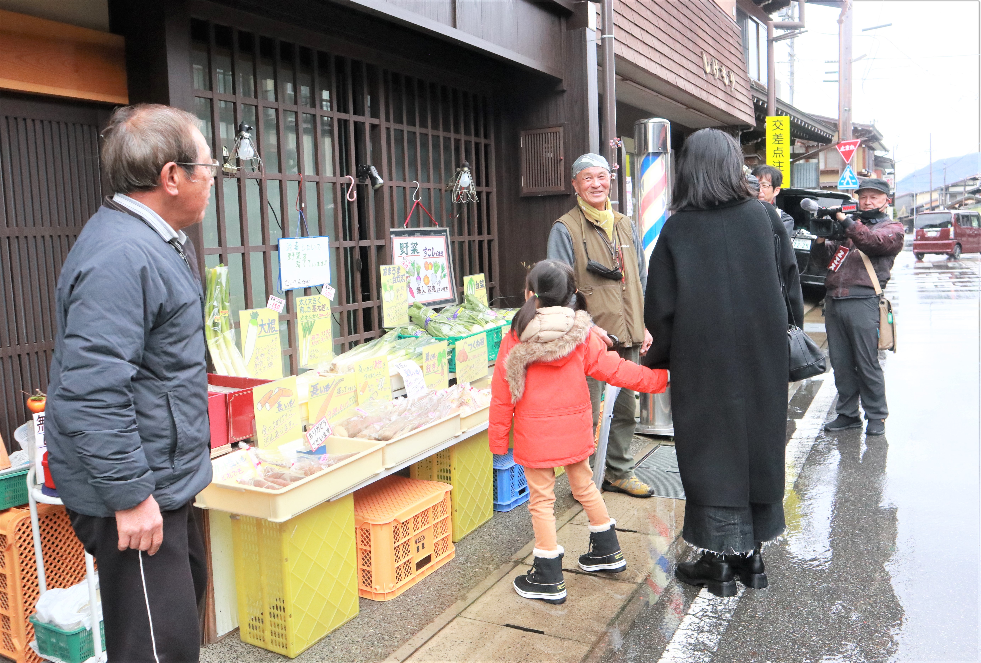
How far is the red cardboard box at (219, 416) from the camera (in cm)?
360.0
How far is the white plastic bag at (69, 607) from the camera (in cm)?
310.7
